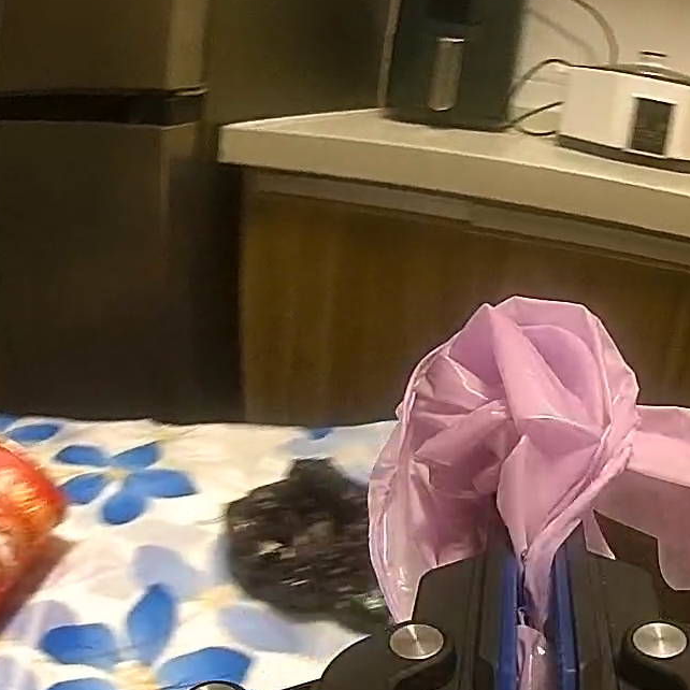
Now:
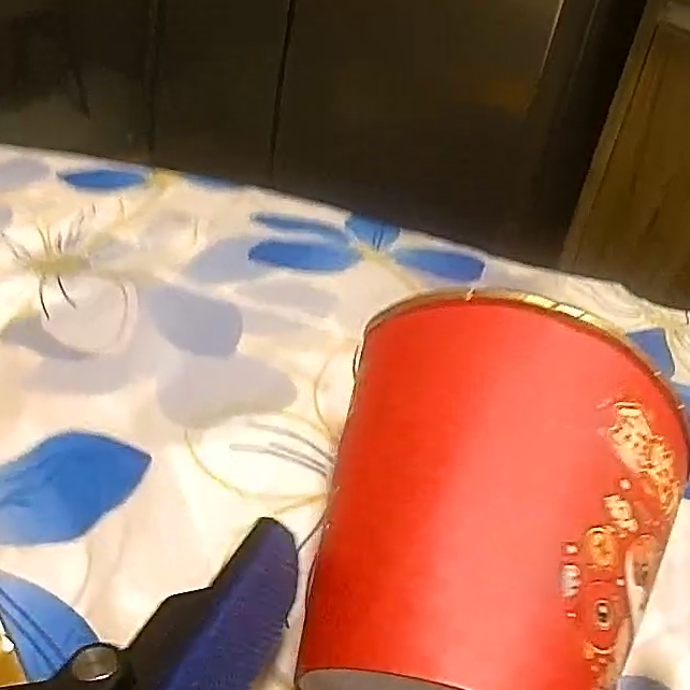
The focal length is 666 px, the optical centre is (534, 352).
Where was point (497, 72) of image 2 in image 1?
[138, 271]
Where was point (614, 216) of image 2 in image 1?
[270, 357]
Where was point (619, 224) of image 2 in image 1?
[275, 362]
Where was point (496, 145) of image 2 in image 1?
[153, 328]
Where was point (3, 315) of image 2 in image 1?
out of view
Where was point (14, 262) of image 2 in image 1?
out of view
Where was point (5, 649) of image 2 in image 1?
out of view
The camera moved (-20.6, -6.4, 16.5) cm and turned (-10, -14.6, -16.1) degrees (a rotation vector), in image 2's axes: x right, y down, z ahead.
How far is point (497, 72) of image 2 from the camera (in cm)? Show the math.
Match in image 1: (138, 271)
Lens distortion: too large to triangulate
Estimated depth ≈ 62.8 cm
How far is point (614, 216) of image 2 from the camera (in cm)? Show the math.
Match in image 1: (270, 357)
Lens distortion: too large to triangulate
Estimated depth ≈ 78.6 cm
